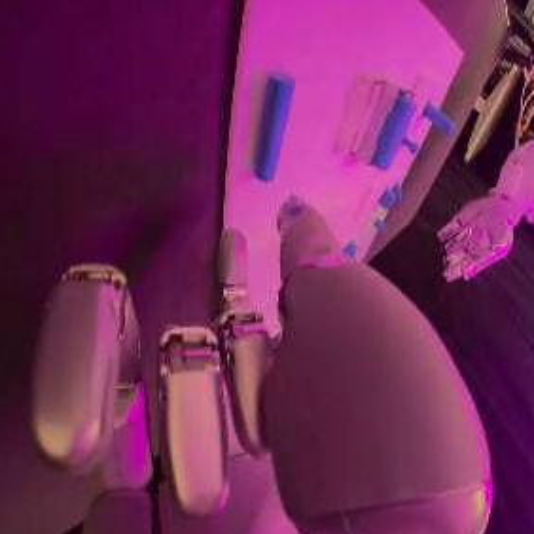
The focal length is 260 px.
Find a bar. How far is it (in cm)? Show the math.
Location: (275, 125)
Opposite edges: (264, 180), (282, 76)
Apparent size = √((282 - 264)² + (180 - 76)²) = 106 px
Physical size ≈ 4.7 cm
Depth = focal length · physical size / apparent size = 260 · 4.7 / 106 = 11.5 cm
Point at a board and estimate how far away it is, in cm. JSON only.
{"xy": [332, 35], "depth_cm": 12.0}
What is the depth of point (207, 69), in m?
0.092
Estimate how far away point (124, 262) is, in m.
0.121
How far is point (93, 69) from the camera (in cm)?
5.9
